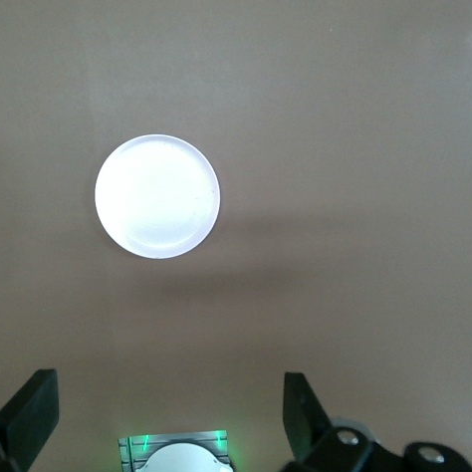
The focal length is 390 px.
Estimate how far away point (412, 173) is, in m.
0.59
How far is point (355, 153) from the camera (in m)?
0.58
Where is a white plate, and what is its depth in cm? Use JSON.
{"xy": [155, 184], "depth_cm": 58.4}
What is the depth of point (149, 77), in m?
0.55
